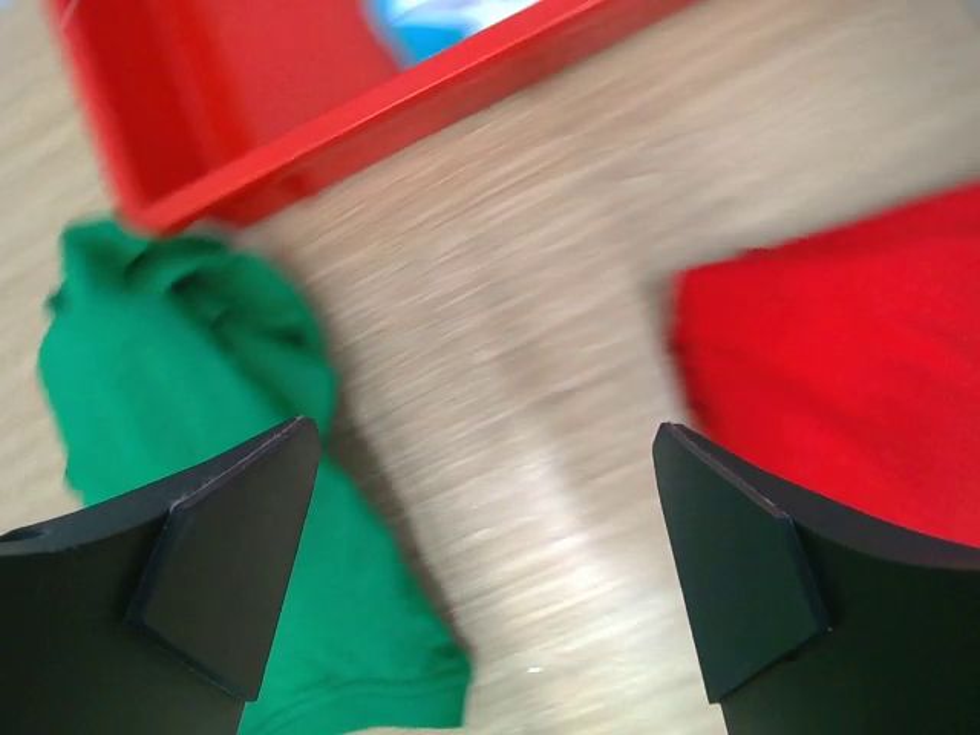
Horizontal side of the fingertips where the red plastic rectangular tray near column 230, row 107 appears: left
Horizontally, the green cloth near column 181, row 348 falls on this side of the gripper in the photo: left
Along the image's vertical axis, the red plastic rectangular tray near column 230, row 107 is displaced from the green cloth near column 181, row 348 in this direction: up.
